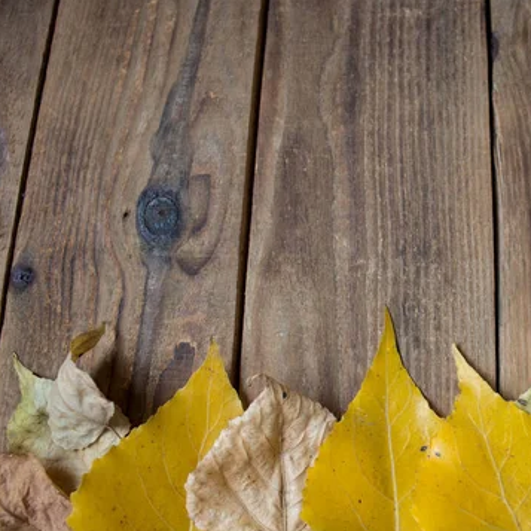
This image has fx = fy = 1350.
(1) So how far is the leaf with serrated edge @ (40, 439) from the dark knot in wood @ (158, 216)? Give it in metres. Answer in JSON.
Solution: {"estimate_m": 0.111}
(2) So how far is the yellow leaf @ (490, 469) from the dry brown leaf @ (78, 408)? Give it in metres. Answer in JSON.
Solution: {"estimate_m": 0.167}
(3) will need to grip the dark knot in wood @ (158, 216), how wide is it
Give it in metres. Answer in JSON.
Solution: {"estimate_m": 0.018}
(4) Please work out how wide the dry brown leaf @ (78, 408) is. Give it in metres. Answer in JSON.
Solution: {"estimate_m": 0.026}
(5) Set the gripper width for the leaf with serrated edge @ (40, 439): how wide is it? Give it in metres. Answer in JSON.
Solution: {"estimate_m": 0.050}
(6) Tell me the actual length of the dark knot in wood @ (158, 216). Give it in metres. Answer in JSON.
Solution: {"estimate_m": 0.026}
